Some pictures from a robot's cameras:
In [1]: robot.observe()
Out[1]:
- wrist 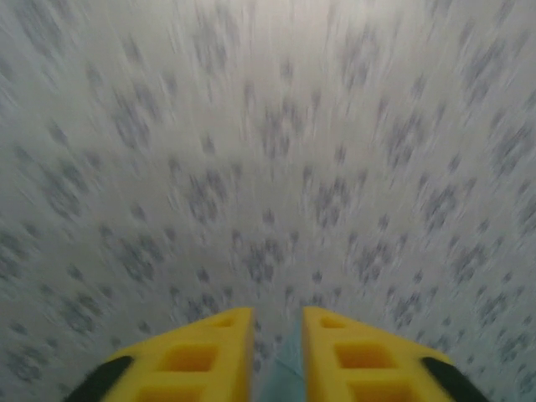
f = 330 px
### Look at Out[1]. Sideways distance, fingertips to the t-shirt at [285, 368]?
1.2 cm right

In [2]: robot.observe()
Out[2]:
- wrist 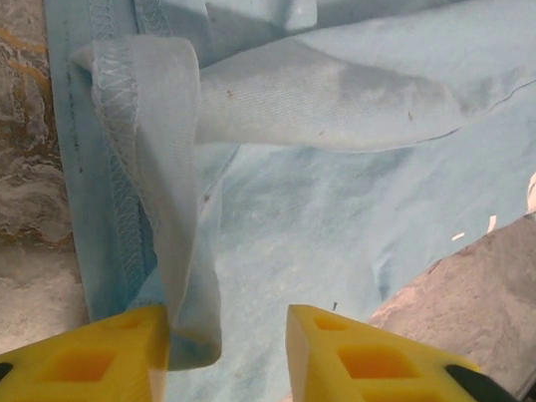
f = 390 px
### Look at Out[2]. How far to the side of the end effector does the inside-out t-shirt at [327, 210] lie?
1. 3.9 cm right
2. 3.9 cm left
1

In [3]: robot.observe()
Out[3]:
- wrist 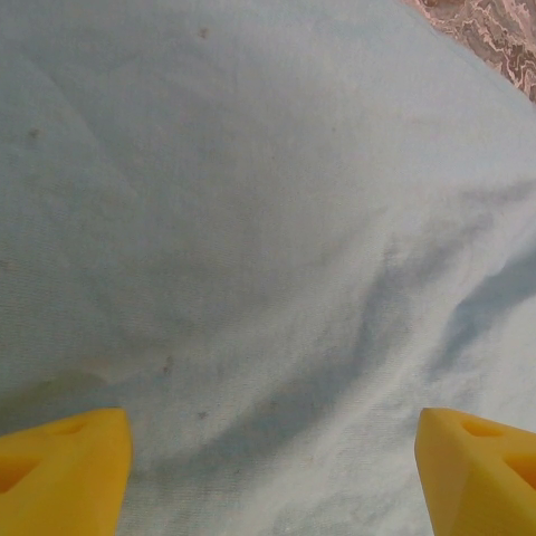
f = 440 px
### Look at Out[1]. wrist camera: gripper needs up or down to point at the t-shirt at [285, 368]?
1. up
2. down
2

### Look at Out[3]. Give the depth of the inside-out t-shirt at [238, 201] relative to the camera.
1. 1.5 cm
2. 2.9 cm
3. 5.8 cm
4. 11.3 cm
4

